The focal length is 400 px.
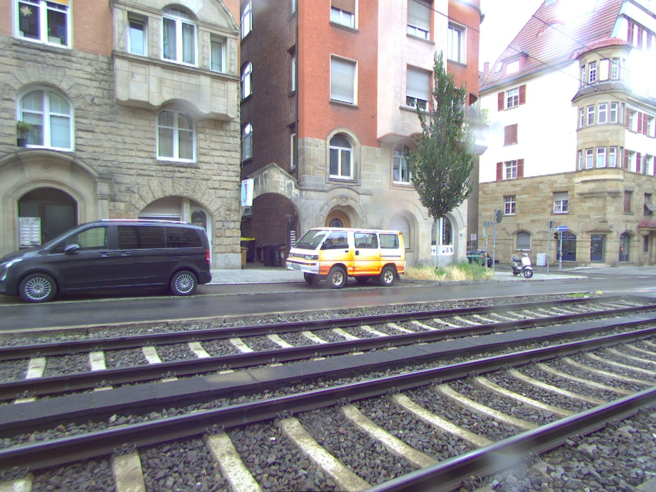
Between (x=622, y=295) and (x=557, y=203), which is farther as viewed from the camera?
(x=557, y=203)

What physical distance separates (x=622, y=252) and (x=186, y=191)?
122ft

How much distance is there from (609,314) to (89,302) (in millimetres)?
11472

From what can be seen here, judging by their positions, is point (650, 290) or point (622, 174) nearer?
point (650, 290)

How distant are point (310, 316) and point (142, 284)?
4.80 m

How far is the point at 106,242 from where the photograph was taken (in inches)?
375

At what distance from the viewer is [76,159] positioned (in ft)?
41.8

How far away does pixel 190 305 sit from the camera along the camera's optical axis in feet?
28.4

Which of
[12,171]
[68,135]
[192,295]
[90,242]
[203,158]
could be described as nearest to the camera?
[90,242]

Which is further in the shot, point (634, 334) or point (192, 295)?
point (192, 295)

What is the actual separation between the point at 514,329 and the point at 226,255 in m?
11.5

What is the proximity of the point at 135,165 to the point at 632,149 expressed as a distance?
1532 inches

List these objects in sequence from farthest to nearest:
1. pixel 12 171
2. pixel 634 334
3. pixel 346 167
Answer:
pixel 346 167 → pixel 12 171 → pixel 634 334

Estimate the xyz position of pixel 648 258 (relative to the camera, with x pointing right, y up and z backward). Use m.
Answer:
(28.61, -1.09, -37.19)

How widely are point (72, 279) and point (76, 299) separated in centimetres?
44

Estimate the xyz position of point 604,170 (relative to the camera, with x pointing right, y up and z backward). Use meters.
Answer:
(21.55, 5.65, -32.33)

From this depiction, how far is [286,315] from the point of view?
7.82 meters

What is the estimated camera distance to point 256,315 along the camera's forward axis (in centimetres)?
757

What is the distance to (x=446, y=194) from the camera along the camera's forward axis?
1684cm

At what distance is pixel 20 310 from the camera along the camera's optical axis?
7481 mm

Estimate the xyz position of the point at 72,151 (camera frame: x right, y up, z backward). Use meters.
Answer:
(-8.41, 2.99, -12.99)

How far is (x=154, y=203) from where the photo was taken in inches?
586

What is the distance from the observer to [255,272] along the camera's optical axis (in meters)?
15.2
